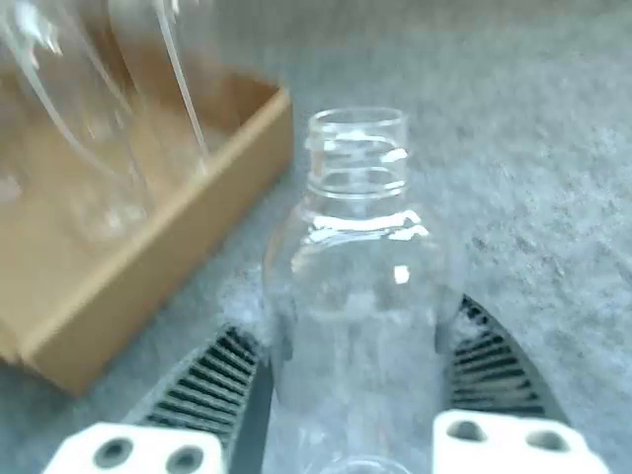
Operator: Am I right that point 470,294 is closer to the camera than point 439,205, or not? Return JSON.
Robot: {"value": true}
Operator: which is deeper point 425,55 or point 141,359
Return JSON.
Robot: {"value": "point 425,55"}
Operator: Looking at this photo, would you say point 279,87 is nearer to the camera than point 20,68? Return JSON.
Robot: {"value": false}
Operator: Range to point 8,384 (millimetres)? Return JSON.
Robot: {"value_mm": 178}
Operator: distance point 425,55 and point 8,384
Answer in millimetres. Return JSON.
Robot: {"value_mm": 295}
